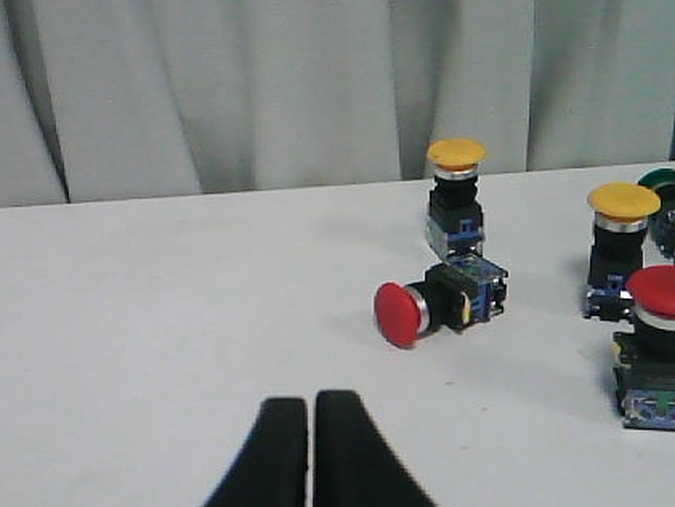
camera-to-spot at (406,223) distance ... 23.8 inches
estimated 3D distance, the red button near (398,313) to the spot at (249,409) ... 3.9 inches
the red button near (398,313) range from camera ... 17.8 inches
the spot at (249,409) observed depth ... 16.8 inches
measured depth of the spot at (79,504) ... 14.8 inches
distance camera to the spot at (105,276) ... 22.3 inches
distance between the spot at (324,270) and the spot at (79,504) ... 9.3 inches
